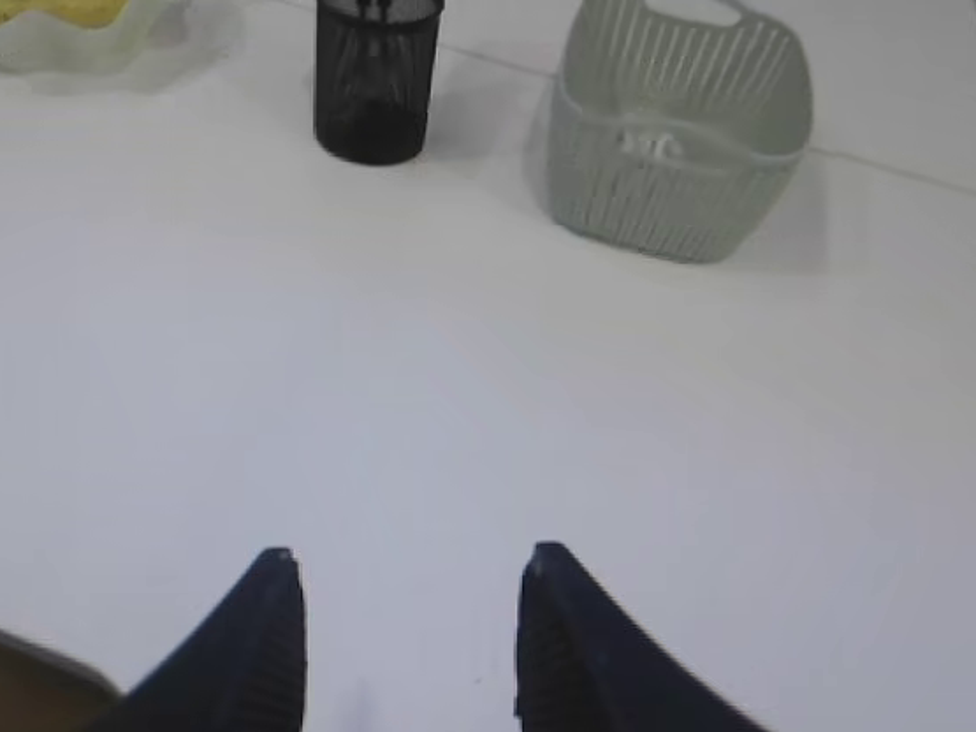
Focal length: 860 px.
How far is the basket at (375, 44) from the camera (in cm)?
56.1
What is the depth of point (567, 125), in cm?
51.4
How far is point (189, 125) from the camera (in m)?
0.598
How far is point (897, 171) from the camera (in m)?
0.664
